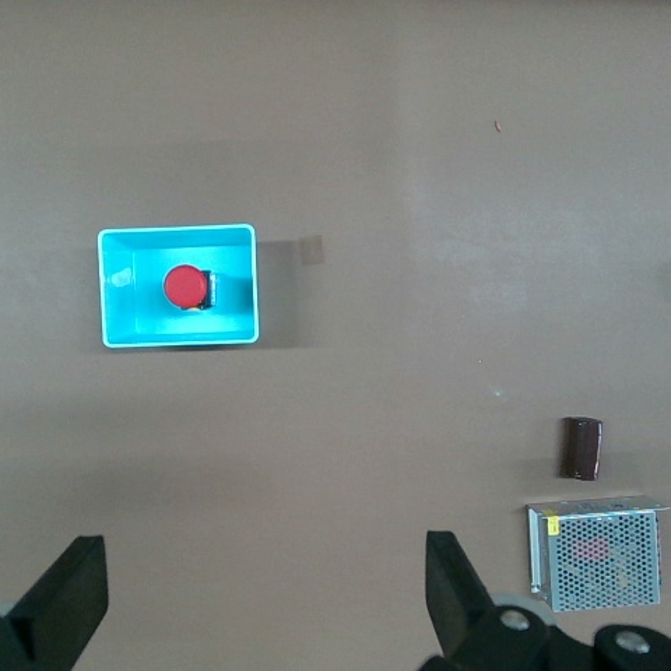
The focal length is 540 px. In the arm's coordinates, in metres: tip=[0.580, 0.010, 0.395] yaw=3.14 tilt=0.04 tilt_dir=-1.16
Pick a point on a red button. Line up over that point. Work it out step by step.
Red button: pixel (185, 285)
Where the gripper would land: (300, 381)
Offset right in the image ≈ -0.099 m
Offset up in the image ≈ 0.098 m
Image right, in the arm's axes = (cos(yaw), sin(yaw)) = (cos(3.14), sin(3.14)) = (-1.000, 0.002)
Image up, in the arm's axes = (-sin(yaw), cos(yaw)) = (-0.002, -1.000)
Move = offset right × image right + offset up × image up = -0.099 × (-1.000, 0.002) + 0.098 × (-0.002, -1.000) = (0.099, -0.098) m
Goal = tip + move = (0.580, 0.010) + (0.099, -0.098) = (0.679, -0.088) m
Distance to move = √(0.099² + (-0.098)²) = 0.139 m
Lined up already (within 0.02 m)? 0.139 ≥ 0.02, so no
